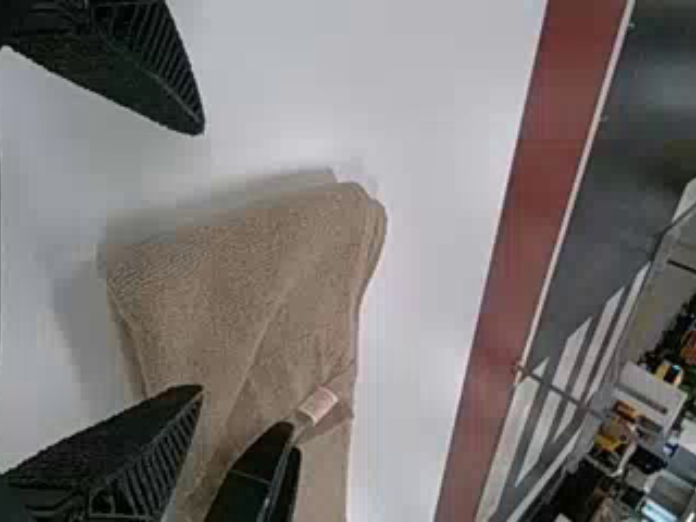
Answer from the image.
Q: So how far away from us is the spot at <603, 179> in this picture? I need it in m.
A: about 3.22m
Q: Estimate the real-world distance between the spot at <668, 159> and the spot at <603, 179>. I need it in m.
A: about 1.81m
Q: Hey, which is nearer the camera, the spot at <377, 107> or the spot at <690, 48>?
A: the spot at <377, 107>
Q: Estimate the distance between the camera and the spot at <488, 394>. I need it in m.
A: about 3.34m
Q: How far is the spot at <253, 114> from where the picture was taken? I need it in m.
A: about 0.28m
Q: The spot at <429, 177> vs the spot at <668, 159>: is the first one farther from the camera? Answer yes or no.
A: no
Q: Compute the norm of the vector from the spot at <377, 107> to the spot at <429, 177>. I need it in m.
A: about 0.09m
